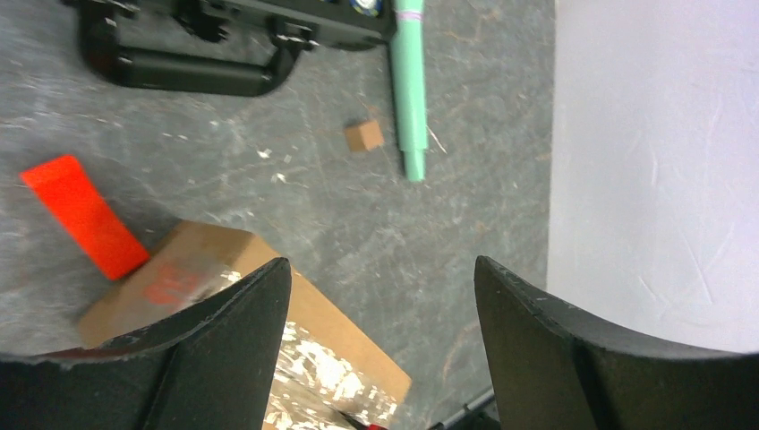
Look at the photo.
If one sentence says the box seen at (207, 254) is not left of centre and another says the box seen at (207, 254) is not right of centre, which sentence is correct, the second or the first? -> the second
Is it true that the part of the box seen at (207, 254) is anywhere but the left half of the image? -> no
